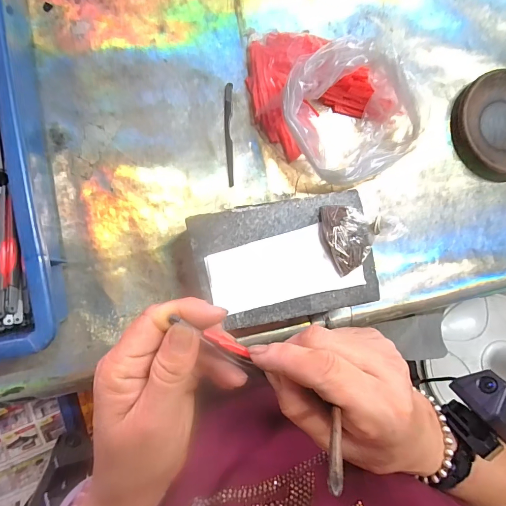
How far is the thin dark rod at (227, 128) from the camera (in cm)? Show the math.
Edge pixels: (228, 82), (229, 187)
Real size: about 10.6 cm
Size in pixels = sqrt((229 - 228)^2 + (187 - 82)^2) = 105 px
Focal length: about 330 px
Distance = focal length * real size / size in pixels = 330 * 10.6 / 105 = 33.3 cm
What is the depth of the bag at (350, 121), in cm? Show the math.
Edge pixels: (251, 109), (420, 109)
Real size: about 16.0 cm
Size in pixels = 420 - 251 = 169 px
Distance = focal length * real size / size in pixels = 330 * 16.0 / 169 = 31.2 cm
